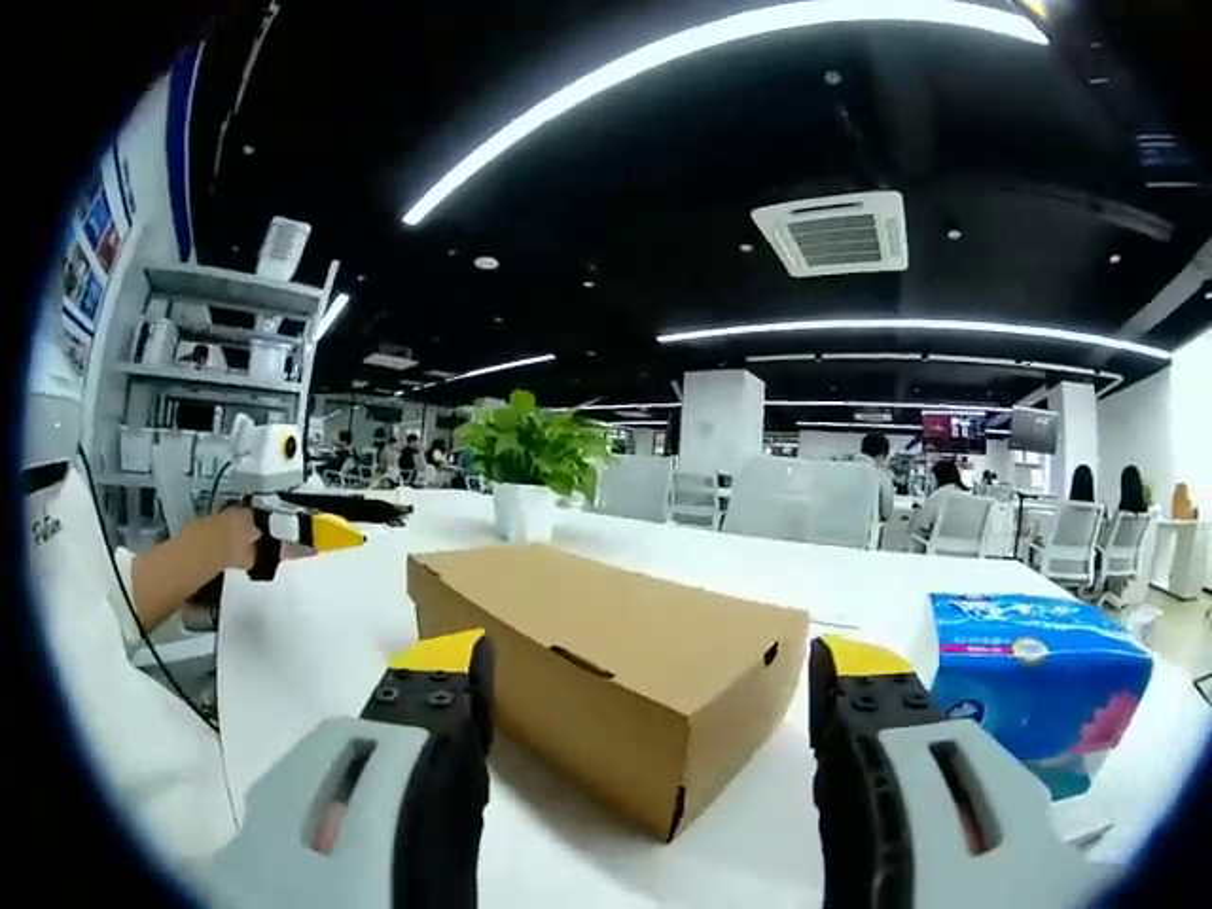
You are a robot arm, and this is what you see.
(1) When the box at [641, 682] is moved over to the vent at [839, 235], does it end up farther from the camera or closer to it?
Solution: farther
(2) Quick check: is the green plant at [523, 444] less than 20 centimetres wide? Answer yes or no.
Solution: yes
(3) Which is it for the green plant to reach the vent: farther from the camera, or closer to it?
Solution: farther
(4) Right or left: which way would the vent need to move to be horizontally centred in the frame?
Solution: left
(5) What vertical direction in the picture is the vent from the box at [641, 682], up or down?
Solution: up
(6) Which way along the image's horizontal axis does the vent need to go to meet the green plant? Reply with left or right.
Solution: left
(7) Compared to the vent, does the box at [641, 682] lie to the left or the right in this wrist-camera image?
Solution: left
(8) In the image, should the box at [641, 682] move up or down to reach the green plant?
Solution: up
